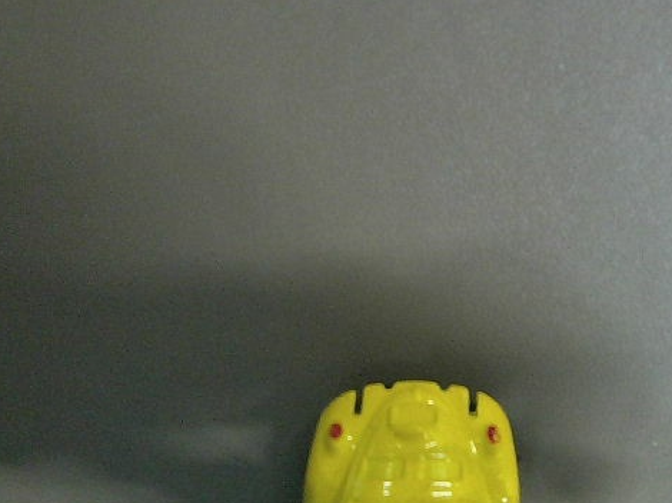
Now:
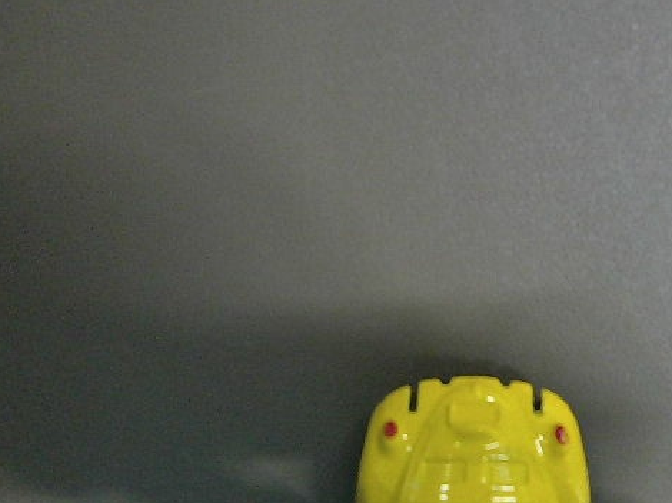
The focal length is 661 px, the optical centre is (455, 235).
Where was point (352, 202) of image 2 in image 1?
[303, 219]
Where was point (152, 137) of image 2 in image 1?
[113, 158]
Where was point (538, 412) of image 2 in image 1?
[473, 413]
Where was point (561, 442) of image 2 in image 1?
[493, 441]
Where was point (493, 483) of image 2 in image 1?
[431, 479]
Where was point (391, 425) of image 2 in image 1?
[336, 426]
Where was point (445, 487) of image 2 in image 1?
[387, 484]
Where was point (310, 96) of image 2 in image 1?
[264, 122]
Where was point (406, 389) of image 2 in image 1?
[352, 393]
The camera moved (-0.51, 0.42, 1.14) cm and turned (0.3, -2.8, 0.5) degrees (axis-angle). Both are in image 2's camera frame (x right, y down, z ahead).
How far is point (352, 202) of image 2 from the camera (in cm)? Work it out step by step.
Match in image 1: (303, 219)
Lens distortion: small
Without the rotation = (303, 219) rotated by (-0.3, 2.8, -0.5) degrees = (337, 224)
Disparity in y = 224 - 202 = 22 px
Pixels from centre = 224 - 235 = -11 px
Depth = (focal length × move down - pixels from centre × move ahead) / disparity = (661 × 0.42 - (-11) × 1.14) / 22 = (277.62 - (-12.54)) / 22 = 290.16 / 22 = 13.2 cm
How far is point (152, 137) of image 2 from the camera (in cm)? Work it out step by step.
Match in image 1: (113, 158)
Lens distortion: small
Without the rotation = (113, 158) rotated by (-0.3, 2.8, -0.5) degrees = (153, 166)
Disparity in y = 166 - 137 = 29 px
Pixels from centre = 166 - 235 = -69 px
Depth = (focal length × move down - pixels from centre × move ahead) / disparity = (661 × 0.42 - (-69) × 1.14) / 29 = (277.62 - (-78.66)) / 29 = 356.28 / 29 = 12.3 cm
